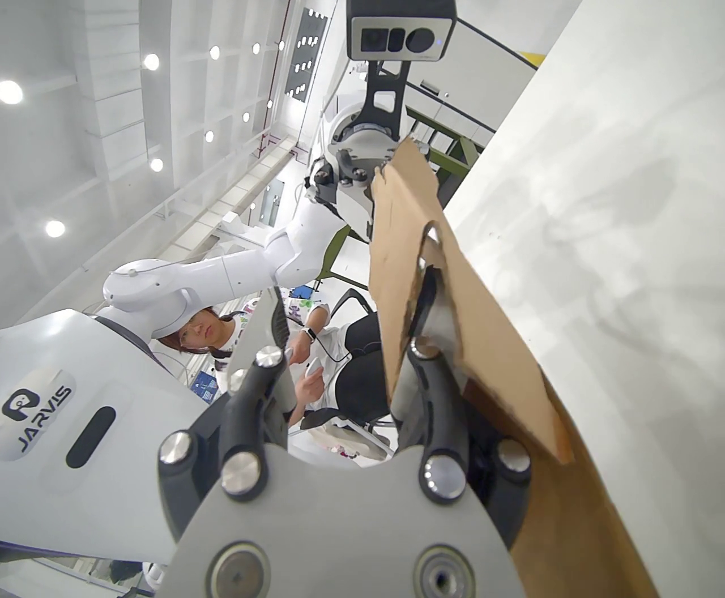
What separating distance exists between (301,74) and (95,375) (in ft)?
22.559

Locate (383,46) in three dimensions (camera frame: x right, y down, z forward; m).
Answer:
(0.018, -0.155, 0.169)

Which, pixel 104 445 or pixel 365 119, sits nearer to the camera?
pixel 365 119

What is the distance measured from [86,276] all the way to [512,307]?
5379 millimetres

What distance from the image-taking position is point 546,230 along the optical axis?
0.925 ft

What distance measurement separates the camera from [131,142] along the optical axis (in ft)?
12.643

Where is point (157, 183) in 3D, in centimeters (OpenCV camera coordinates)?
(-338.2, -167.7, 440.1)

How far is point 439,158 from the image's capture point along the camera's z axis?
72.9 centimetres

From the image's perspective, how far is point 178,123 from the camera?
13.630 feet

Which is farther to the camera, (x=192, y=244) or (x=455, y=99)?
(x=192, y=244)

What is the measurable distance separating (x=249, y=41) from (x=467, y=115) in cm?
545.1

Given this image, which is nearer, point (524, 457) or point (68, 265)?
point (524, 457)

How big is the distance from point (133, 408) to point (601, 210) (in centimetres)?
55.9

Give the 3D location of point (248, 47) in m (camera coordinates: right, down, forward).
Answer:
(-1.973, -4.288, 4.659)

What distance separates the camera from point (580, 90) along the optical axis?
0.932 feet

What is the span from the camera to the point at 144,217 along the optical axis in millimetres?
4206

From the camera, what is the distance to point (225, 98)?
4794 mm

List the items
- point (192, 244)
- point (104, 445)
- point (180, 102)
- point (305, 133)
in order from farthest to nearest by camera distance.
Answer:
1. point (305, 133)
2. point (192, 244)
3. point (180, 102)
4. point (104, 445)

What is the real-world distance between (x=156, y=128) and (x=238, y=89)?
1.792m

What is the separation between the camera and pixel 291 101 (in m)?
5.763

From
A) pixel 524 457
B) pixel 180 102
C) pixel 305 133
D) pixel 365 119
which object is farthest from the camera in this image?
pixel 305 133

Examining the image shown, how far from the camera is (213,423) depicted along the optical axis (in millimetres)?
72

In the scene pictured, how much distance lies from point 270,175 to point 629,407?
6565mm
